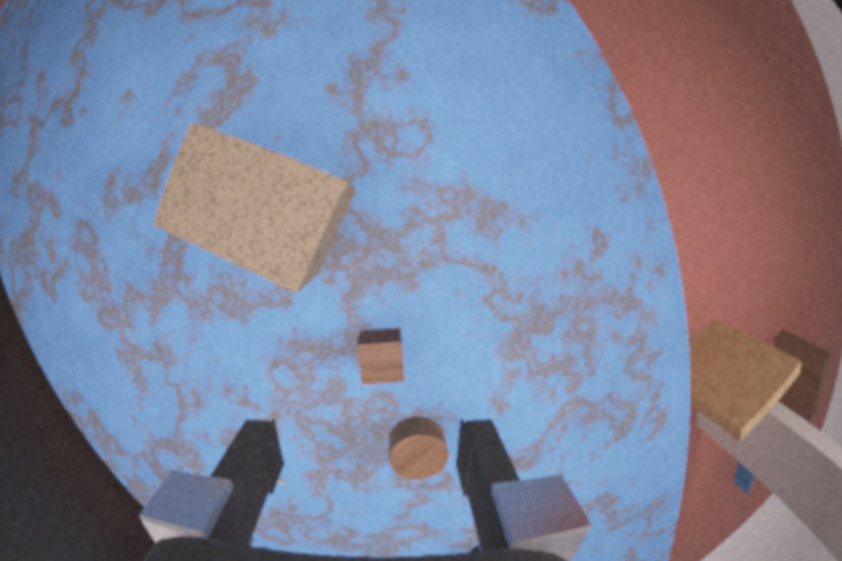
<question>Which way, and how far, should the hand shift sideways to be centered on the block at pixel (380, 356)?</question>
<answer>Right by 0.3 centimeters</answer>
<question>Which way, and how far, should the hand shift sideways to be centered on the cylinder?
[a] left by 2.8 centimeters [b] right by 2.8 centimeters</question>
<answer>b</answer>
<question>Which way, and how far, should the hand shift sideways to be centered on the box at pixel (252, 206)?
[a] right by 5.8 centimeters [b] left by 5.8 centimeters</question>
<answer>b</answer>
